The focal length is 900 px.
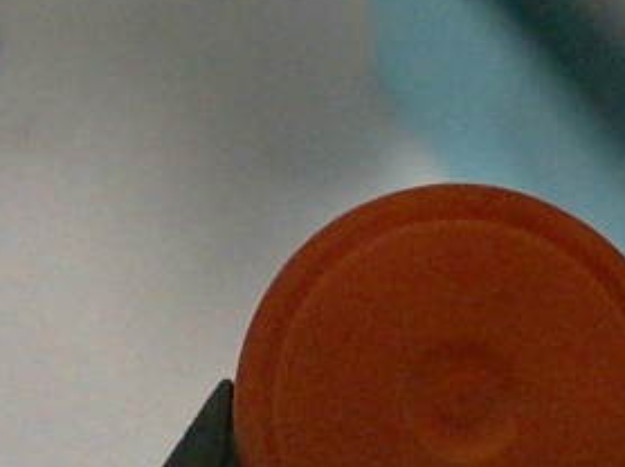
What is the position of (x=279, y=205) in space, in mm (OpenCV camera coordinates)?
(-11, -10, 301)

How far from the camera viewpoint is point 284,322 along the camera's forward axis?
9.2 centimetres

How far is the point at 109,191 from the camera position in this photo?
11.94 inches

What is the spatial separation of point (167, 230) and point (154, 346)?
0.04 metres

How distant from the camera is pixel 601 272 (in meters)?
0.09

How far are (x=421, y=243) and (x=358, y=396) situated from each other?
17 millimetres

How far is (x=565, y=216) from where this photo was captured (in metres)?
0.09

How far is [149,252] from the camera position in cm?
29.3

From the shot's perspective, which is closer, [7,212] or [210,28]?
[7,212]

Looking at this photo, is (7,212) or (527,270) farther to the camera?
(7,212)

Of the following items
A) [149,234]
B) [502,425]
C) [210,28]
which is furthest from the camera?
[210,28]

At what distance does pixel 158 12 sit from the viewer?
1.110 feet

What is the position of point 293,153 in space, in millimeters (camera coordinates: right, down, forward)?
(-6, -28, 310)

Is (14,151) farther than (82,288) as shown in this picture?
Yes

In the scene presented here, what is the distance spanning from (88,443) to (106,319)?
38 millimetres

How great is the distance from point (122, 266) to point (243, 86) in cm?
8.0

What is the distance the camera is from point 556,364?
0.09m

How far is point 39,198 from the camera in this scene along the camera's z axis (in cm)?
30.2

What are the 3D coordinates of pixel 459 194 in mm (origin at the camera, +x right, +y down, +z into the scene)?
(16, -4, 94)

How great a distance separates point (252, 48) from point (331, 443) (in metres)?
0.26

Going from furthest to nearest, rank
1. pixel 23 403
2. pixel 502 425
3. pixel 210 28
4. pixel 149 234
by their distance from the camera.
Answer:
pixel 210 28
pixel 149 234
pixel 23 403
pixel 502 425

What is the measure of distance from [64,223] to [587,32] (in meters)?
0.18

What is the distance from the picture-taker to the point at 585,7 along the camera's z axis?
0.815ft
